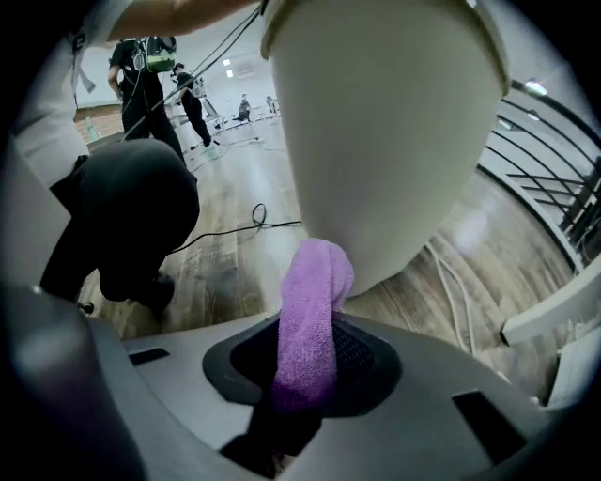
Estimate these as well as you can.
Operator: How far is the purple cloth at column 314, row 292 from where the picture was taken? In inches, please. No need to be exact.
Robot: approx. 4 in
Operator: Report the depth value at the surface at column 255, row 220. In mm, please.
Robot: approx. 472 mm
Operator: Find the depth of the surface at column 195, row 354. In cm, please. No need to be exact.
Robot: approx. 21 cm
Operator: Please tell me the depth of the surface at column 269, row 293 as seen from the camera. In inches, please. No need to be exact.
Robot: approx. 12 in
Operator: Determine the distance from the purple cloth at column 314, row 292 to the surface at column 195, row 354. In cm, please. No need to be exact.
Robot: approx. 34 cm
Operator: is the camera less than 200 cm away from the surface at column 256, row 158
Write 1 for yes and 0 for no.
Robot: 1
